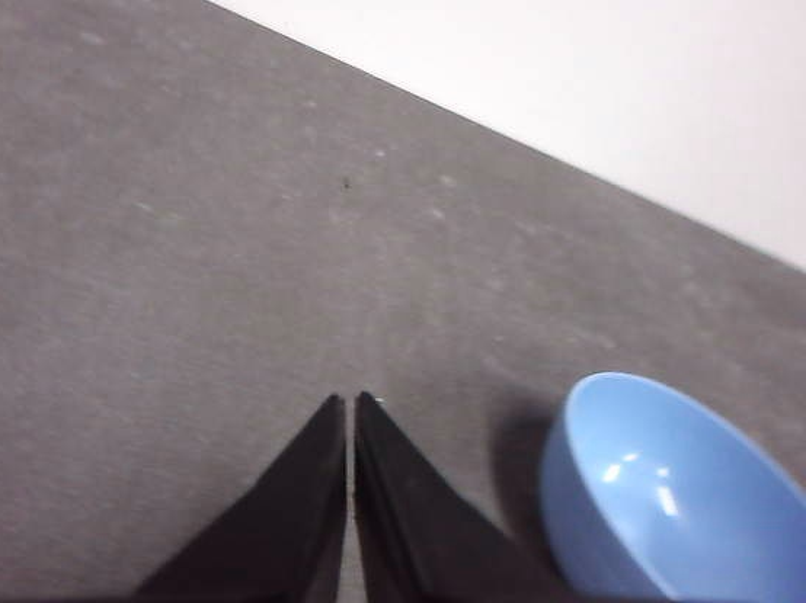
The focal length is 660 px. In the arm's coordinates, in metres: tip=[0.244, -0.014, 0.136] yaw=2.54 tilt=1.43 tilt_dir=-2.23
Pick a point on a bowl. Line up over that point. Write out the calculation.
Bowl: at (674, 486)
Spot straight below the gripper: below the image
Offset right in the image ≈ 0.209 m
Offset up in the image ≈ 0.132 m
Image right, in the arm's axes = (cos(yaw), sin(yaw)) = (cos(2.54), sin(2.54)) = (-0.824, 0.566)
Image up, in the arm's axes = (-sin(yaw), cos(yaw)) = (-0.566, -0.824)
Move = offset right × image right + offset up × image up = 0.209 × (-0.824, 0.566) + 0.132 × (-0.566, -0.824) = (-0.247, 0.010) m
New position = tip + move = (0.244, -0.014) + (-0.247, 0.010) = (-0.003, -0.004) m
Distance to move = √((-0.247)² + 0.010²) = 0.247 m
Already lined up (within 0.02 m)? 0.247 ≥ 0.02, so no
